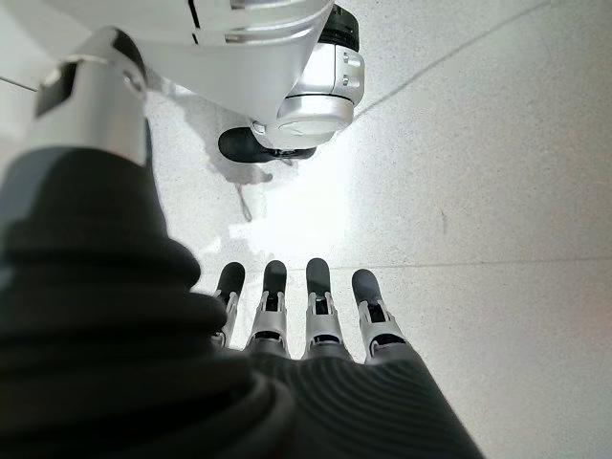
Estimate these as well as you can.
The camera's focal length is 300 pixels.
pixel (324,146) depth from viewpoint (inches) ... 24
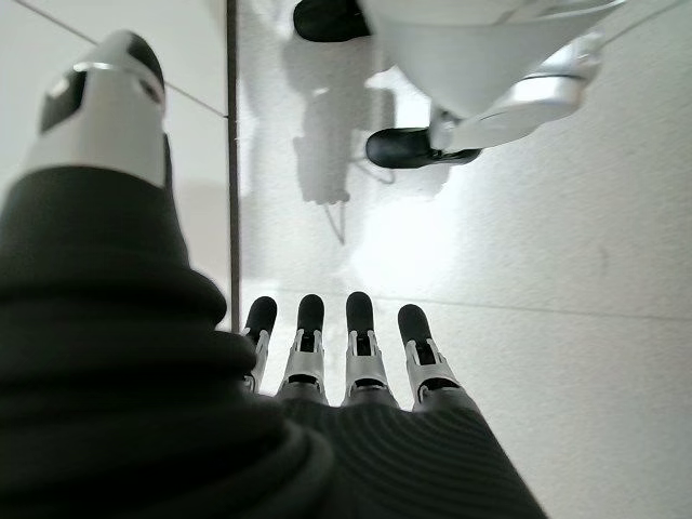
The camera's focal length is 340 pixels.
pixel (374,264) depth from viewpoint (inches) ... 24
